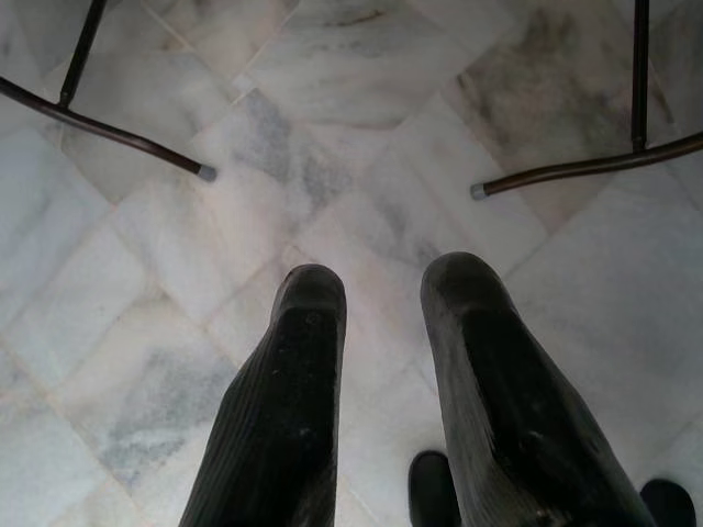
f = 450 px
From the pale marble floor located at (x=328, y=165) to the surface at (x=298, y=45) it is 27 cm.
In camera coordinates, the pale marble floor located at (x=328, y=165) has a depth of 77 cm.
In camera coordinates, the surface at (x=30, y=402) has a depth of 72 cm.
Between the surface at (x=49, y=486) and the surface at (x=19, y=500), the distance is 5 cm.
The distance between the lens and the surface at (x=41, y=332) is 74 cm.
Of the surface at (x=399, y=396) and the surface at (x=298, y=45), the one sitting further away is the surface at (x=298, y=45).
